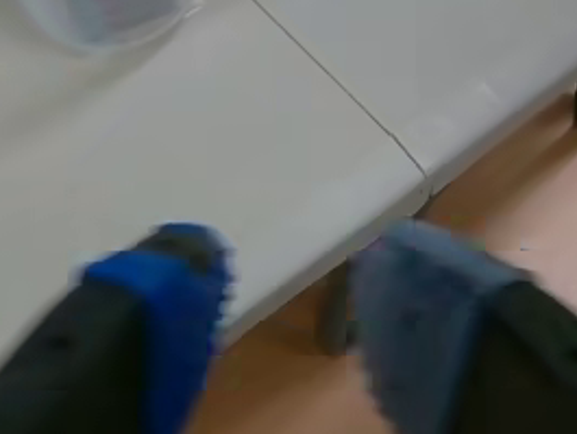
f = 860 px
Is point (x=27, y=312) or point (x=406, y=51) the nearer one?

Point (x=27, y=312).

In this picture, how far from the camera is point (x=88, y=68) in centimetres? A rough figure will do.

35 cm.

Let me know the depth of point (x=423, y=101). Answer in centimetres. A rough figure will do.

35 cm.

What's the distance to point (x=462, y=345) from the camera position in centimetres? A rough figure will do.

12 cm.

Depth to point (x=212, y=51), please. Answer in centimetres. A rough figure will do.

36 cm.

